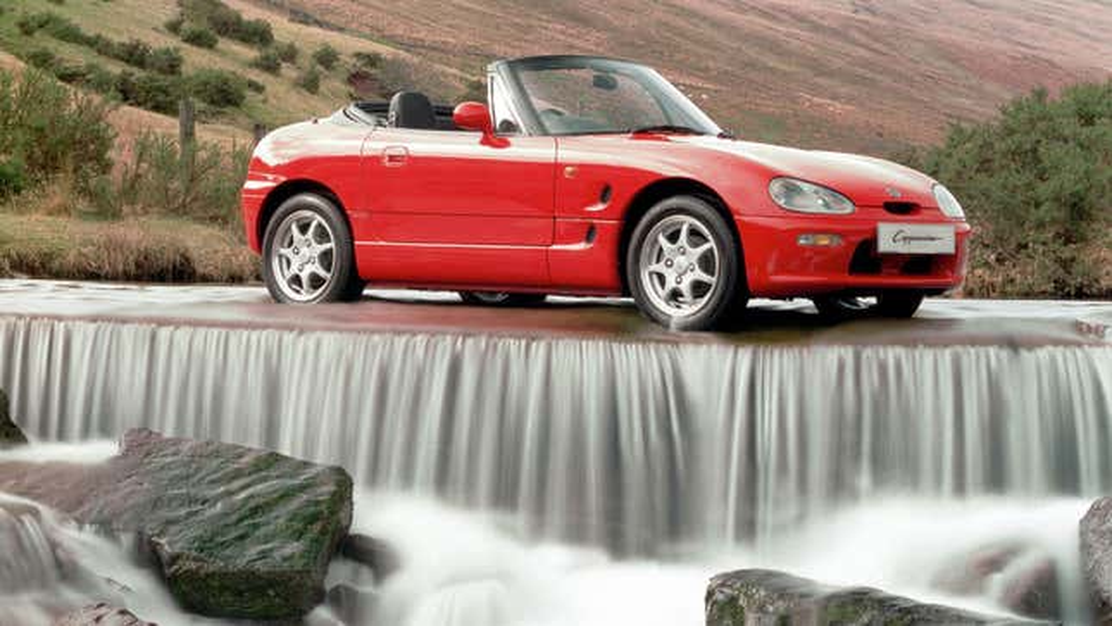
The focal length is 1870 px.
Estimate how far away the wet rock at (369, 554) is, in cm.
896.1
